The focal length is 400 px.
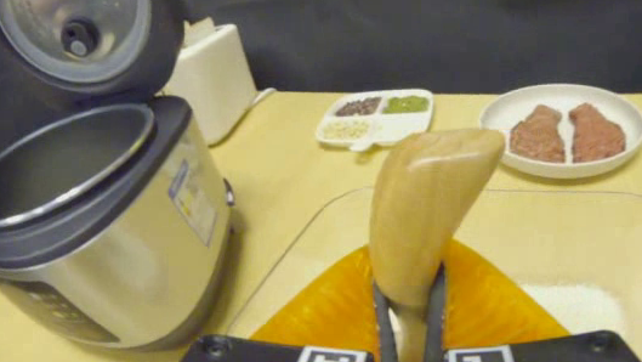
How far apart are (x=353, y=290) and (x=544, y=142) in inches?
14.72

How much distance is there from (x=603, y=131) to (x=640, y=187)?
4.30 inches

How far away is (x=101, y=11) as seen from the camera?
273 millimetres

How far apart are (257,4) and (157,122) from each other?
1.977 ft

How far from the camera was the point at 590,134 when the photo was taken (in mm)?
373

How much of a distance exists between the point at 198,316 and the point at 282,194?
0.22 metres

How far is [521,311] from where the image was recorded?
0.09 metres

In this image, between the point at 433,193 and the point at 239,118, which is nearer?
the point at 433,193

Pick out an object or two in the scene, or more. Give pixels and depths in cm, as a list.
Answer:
- white box [214,69]: 59.6 cm
- small divided dish [376,119]: 55.2 cm
- wooden spoon [426,208]: 9.4 cm
- rice cooker [100,226]: 19.0 cm

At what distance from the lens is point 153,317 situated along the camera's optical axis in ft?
0.74

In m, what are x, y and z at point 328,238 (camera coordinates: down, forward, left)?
(0.064, 0.375, -0.005)

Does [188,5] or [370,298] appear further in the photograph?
[188,5]

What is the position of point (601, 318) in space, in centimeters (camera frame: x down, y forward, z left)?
(12.7, 20.7, -18.2)

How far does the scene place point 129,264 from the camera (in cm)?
20.9

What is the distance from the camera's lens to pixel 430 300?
103 mm

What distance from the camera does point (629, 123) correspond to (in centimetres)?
36.7

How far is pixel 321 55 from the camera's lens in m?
0.79

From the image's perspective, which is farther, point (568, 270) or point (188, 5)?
point (188, 5)
